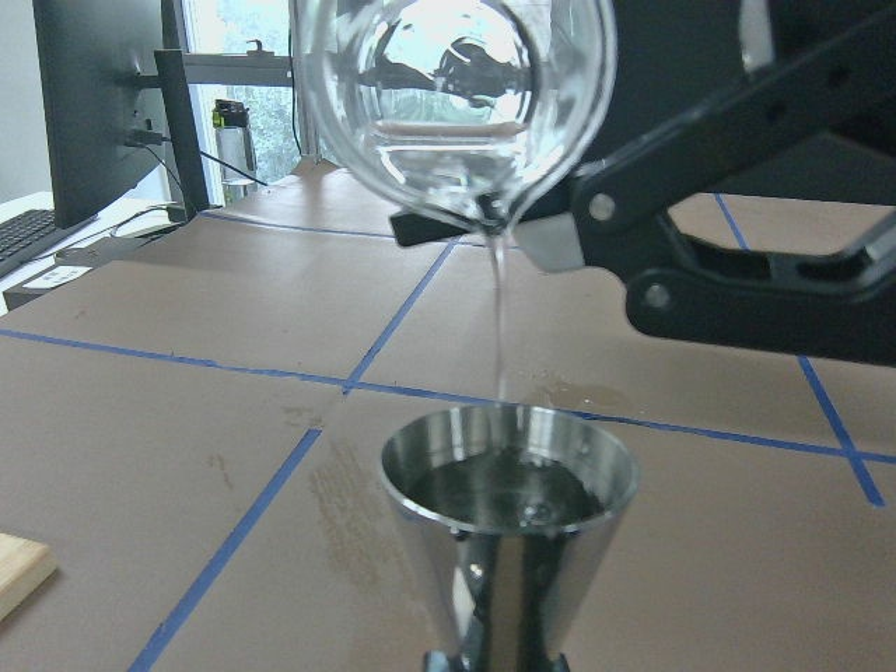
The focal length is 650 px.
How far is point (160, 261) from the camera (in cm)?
83.1
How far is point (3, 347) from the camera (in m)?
0.614
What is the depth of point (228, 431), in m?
0.499
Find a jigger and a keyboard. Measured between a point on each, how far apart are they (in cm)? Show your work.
Jigger: pixel (511, 496), depth ≈ 15.5 cm
Keyboard: pixel (30, 234), depth ≈ 116.8 cm
Gap in the image plane ≈ 80.1 cm
Depth gap = 116.8 − 15.5 = 101.3 cm
Total distance = √(gap in the image plane² + depth gap²) = √(80.1² + 101.3²) = 129.1 cm
